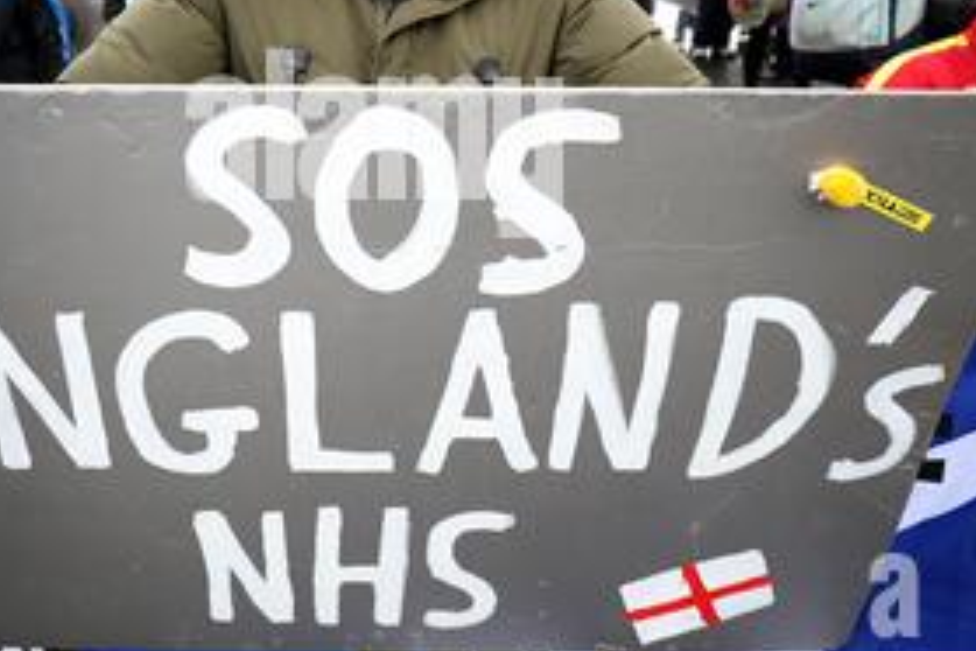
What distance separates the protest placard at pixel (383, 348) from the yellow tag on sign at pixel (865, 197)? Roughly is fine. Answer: Close to 415 mm.
